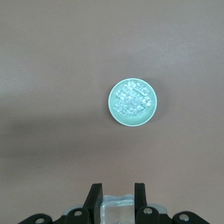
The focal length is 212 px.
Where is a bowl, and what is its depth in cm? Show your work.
Location: (111, 102)
Endpoints: (108, 102), (156, 102)
Size in pixels = 156 − 108 = 48 px
Real size ≈ 13.7 cm
Depth = focal length × real size ÷ size in pixels = 212 × 13.7 ÷ 48 = 60.5 cm
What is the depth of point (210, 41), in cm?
60.4
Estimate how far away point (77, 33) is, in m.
0.61
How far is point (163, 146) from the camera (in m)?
0.66
